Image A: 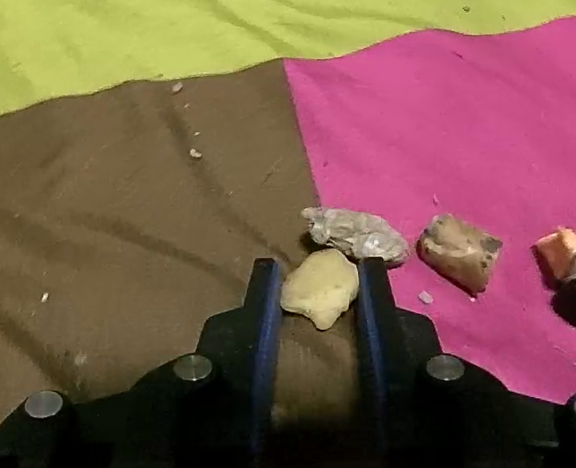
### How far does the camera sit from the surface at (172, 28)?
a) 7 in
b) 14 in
a

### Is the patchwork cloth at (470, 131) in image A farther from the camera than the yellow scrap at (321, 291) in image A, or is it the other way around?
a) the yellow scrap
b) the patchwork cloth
b

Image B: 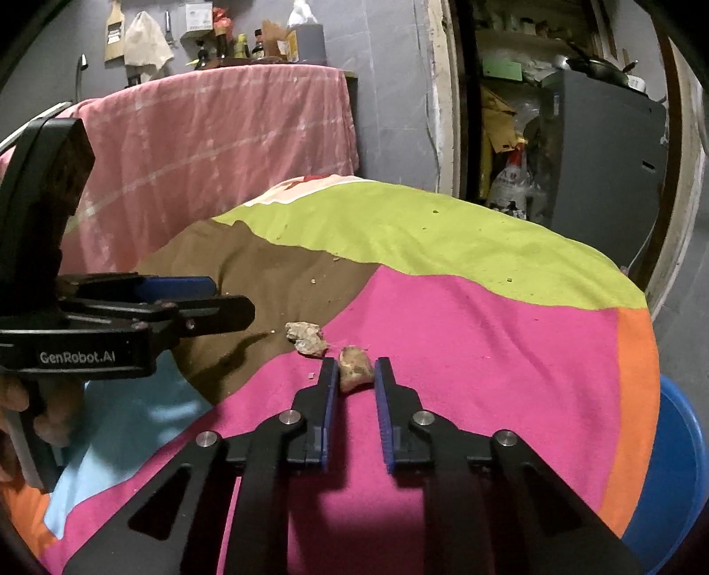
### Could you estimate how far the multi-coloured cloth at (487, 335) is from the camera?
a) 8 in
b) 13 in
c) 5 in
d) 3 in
c

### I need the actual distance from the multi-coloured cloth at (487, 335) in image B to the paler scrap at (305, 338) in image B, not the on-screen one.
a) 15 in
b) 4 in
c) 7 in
b

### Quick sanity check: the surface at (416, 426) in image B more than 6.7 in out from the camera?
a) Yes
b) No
b

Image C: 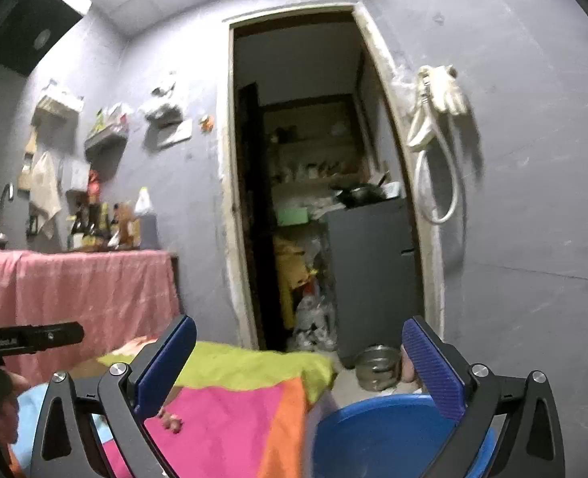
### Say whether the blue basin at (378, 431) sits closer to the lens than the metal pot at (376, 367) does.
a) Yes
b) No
a

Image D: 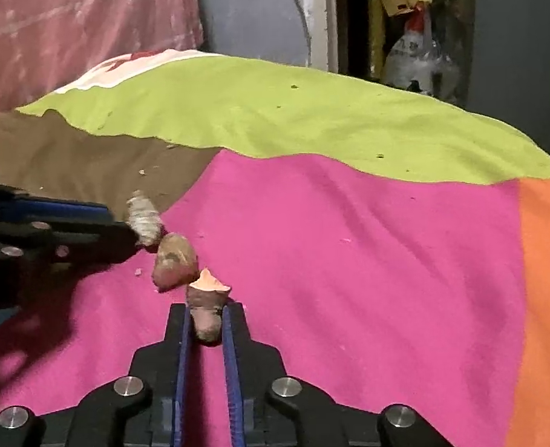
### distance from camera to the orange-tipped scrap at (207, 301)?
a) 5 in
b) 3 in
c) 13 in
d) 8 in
a

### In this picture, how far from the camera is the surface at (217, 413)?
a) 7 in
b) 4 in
b

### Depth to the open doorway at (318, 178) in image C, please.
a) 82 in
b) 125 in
a

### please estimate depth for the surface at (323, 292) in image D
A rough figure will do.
5 in

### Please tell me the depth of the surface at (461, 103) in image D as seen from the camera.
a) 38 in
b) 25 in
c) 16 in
a

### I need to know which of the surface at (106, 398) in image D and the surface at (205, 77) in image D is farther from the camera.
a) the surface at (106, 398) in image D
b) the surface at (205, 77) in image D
b

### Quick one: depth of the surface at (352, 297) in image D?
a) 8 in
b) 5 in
b

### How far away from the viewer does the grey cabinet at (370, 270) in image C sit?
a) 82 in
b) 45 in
b

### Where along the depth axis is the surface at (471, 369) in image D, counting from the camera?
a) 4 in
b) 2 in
a

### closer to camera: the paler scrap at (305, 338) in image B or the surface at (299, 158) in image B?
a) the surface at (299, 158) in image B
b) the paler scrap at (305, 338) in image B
b

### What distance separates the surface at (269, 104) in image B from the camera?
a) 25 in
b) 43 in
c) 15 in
c

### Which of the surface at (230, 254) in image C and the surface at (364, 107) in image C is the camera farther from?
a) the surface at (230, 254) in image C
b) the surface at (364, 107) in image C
b

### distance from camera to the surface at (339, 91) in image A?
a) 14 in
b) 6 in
b

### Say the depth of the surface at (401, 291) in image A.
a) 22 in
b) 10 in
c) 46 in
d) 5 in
d

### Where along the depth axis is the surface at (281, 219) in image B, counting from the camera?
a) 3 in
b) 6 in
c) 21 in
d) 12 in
d

